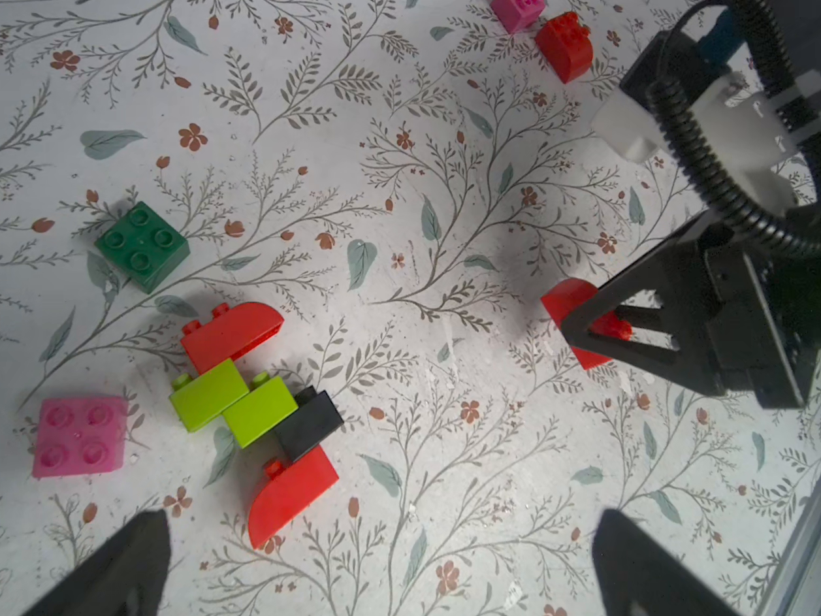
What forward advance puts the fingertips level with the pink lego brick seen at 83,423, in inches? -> 3.5 in along the approach axis.
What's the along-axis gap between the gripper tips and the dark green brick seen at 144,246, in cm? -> Approximately 14.8 cm.
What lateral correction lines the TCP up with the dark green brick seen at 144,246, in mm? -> Roughly 120 mm left.
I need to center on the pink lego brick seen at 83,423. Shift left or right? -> My answer: left.
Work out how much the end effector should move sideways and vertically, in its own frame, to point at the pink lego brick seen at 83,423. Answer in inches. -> You'd move 5.3 in left and 2.2 in down.
